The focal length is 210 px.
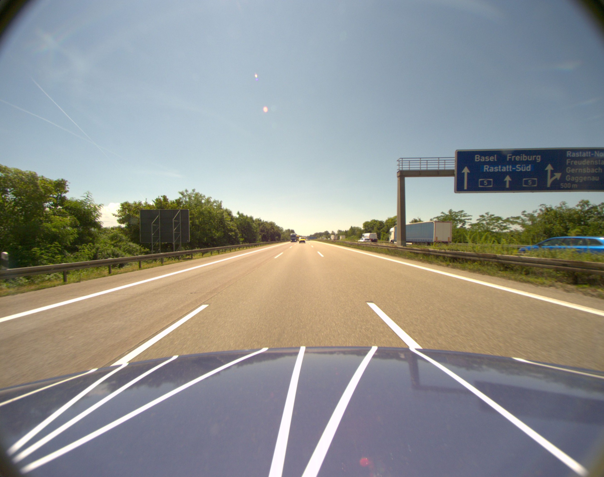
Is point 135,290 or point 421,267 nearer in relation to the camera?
point 135,290

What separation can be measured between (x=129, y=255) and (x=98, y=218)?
342 cm

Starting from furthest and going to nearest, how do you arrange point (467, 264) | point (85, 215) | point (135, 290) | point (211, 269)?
1. point (85, 215)
2. point (211, 269)
3. point (467, 264)
4. point (135, 290)

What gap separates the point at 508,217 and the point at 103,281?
4749cm

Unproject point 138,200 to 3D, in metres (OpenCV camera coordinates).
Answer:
(-18.14, -4.41, 23.44)

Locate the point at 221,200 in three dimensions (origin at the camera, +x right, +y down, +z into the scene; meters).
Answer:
(-13.66, -6.73, 35.66)

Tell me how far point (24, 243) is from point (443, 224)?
1528 inches

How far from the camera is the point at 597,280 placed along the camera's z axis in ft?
16.8

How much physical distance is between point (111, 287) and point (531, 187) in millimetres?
28011

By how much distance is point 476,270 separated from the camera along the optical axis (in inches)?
330

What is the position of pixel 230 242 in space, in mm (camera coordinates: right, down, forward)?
(-13181, 366, 38594)

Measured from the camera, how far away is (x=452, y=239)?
2890 centimetres

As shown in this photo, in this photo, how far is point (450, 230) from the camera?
2889 centimetres

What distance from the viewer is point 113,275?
1093 cm

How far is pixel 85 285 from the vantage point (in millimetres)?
8288

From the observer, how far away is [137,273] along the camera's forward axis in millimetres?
11240

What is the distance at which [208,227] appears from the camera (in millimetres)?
30544

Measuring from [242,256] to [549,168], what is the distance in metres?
26.8

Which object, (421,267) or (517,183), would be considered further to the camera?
(517,183)

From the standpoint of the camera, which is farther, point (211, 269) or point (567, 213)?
point (567, 213)

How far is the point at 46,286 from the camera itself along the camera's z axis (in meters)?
9.04

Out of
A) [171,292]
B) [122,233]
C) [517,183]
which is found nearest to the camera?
[171,292]

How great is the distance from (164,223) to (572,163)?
3451 centimetres
